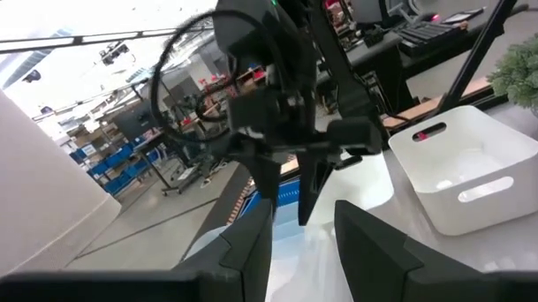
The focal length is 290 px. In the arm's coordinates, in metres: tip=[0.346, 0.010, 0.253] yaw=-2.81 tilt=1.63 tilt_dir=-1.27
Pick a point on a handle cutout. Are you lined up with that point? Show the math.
Handle cutout: at (494, 186)
Where the gripper would land, going straight down: below the image
Offset right in the image: about 0.177 m
Offset up in the image: about 0.207 m
Image right, in the arm's axes = (cos(yaw), sin(yaw)) = (cos(-2.81), sin(-2.81)) = (-0.946, -0.326)
Image up, in the arm's axes = (-sin(yaw), cos(yaw)) = (0.326, -0.946)
Move = offset right * image right + offset up * image up = 0.177 * (-0.946, -0.326) + 0.207 * (0.326, -0.946) = (-0.100, -0.254) m
New position = tip + move = (0.346, 0.010) + (-0.100, -0.254) = (0.246, -0.244) m
Distance to move = sqrt((-0.100)^2 + (-0.254)^2) = 0.273 m
Lined up (within 0.02 m)? 0.273 >= 0.02, so no
